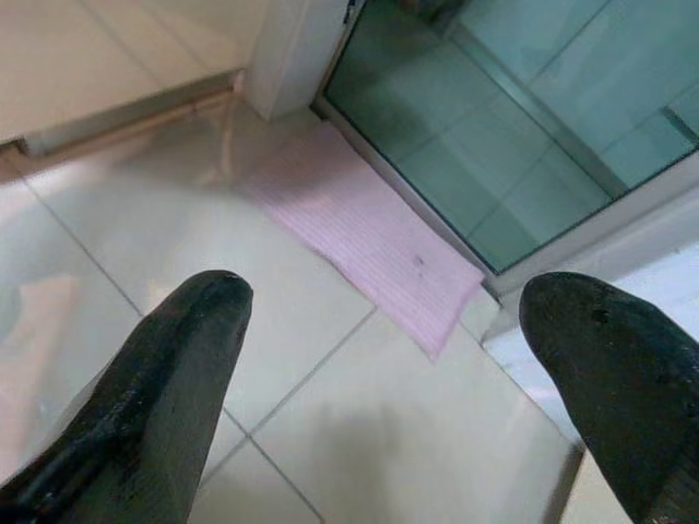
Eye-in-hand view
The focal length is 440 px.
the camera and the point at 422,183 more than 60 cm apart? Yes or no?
Yes.
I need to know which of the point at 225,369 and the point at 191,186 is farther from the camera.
The point at 191,186.
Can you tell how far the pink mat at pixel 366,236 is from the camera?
98.4 cm.
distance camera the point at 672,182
70.4 cm.
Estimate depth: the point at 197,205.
84.9 cm.
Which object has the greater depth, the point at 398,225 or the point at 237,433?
The point at 398,225.
